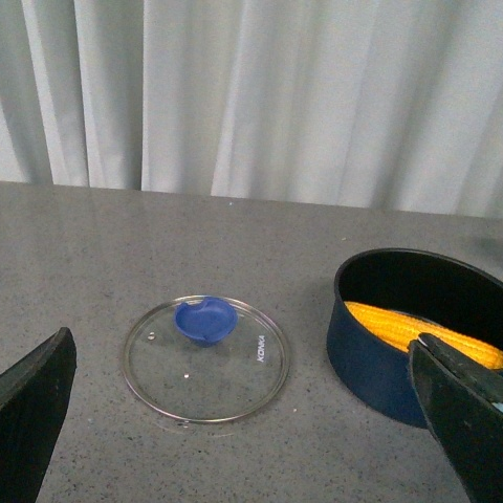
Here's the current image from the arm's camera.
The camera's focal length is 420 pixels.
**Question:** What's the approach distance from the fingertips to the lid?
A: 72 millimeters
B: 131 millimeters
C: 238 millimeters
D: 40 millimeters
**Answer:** C: 238 millimeters

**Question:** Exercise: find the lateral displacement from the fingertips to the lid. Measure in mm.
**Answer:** left: 3 millimeters

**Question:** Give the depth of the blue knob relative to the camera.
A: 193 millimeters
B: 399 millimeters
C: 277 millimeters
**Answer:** B: 399 millimeters

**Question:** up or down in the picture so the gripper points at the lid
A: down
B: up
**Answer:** A: down

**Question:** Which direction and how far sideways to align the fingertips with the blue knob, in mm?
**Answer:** left: 5 millimeters

